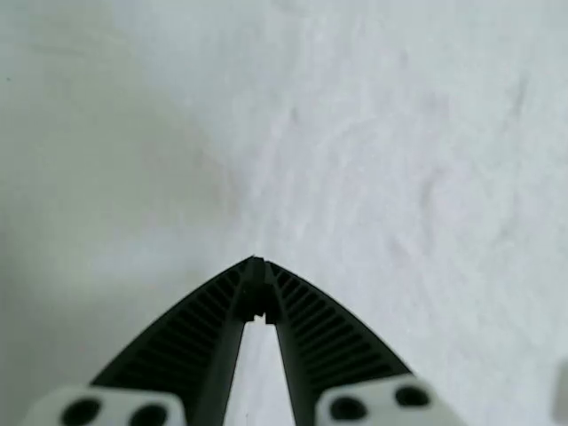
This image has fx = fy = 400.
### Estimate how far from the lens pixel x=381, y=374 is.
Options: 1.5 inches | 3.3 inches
3.3 inches

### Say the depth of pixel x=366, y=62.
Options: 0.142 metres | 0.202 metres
0.142 metres

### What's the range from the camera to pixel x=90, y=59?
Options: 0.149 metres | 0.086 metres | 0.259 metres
0.149 metres

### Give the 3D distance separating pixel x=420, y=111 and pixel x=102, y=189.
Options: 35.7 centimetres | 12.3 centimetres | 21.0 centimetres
12.3 centimetres

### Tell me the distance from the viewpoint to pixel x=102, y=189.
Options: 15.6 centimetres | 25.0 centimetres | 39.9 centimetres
15.6 centimetres

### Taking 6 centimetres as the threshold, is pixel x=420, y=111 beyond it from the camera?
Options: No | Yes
Yes

